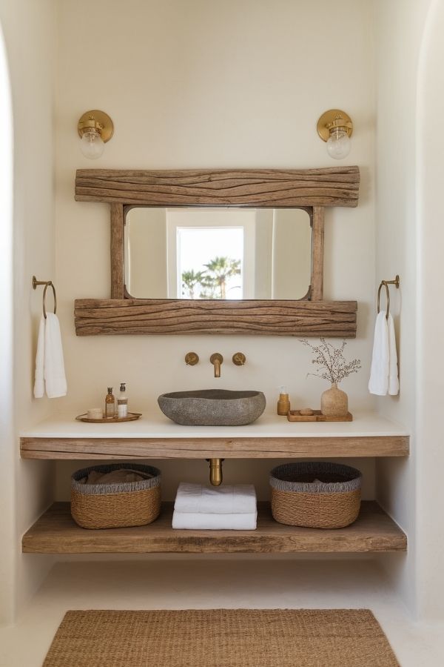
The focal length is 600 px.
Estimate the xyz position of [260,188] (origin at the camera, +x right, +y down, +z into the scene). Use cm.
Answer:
(18, -68, 284)

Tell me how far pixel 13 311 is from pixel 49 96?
1.10 m

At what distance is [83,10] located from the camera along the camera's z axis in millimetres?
2873

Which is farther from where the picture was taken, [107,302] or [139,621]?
[107,302]

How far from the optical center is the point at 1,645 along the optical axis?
216cm

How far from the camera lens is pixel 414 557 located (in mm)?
2355

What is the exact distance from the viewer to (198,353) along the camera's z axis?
114 inches

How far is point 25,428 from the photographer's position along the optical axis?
2.43 metres

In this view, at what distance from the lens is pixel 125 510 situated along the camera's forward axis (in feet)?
8.14

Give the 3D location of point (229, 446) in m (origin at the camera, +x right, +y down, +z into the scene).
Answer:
(0.03, 0.45, 2.38)

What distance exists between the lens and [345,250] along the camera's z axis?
2.92 metres

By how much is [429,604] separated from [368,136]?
6.79 feet

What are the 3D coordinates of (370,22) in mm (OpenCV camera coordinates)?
(708, -1482, 2877)

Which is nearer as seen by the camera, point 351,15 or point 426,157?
point 426,157

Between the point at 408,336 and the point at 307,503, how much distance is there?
0.79 meters

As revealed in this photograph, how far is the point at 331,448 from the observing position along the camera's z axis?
2.40 metres

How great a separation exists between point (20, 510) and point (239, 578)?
1.01 m

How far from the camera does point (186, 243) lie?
113 inches

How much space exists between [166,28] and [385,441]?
2.15m

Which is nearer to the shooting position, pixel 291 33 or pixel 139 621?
pixel 139 621

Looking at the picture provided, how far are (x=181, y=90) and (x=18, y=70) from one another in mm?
831
